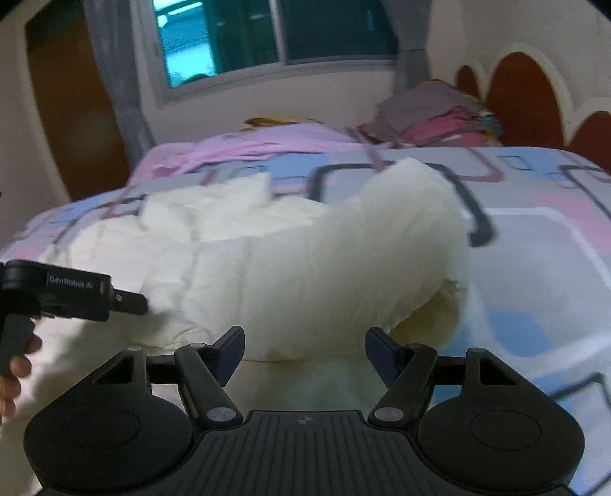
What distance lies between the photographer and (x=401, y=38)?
1.24m

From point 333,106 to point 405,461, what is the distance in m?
1.88

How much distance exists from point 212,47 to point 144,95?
563 mm

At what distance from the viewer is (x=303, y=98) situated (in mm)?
1578

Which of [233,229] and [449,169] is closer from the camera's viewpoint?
[233,229]

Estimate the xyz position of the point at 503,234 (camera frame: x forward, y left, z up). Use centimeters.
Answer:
(28.8, -24.8, 3.5)

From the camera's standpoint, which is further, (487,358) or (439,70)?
(439,70)

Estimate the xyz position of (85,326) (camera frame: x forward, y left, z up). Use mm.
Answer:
(212, 211, -62)

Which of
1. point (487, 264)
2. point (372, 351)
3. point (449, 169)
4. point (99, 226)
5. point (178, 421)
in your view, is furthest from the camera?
point (449, 169)

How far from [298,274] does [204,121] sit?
71.86 inches

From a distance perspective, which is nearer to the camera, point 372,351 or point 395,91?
point 372,351

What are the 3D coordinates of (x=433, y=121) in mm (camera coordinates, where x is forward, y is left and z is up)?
(1068, -585, 637)

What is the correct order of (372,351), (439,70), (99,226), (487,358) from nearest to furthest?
(487,358), (372,351), (99,226), (439,70)

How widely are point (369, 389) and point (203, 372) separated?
0.444ft

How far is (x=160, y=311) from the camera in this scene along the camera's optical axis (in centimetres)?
21.4

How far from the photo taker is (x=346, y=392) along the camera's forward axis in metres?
0.18

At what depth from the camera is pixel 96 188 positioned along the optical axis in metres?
1.83

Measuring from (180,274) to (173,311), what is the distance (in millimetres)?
37

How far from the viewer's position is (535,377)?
0.512 feet

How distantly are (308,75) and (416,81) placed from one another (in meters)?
0.68

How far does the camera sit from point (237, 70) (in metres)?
1.47

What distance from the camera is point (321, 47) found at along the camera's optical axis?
1.41m

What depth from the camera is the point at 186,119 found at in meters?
1.62
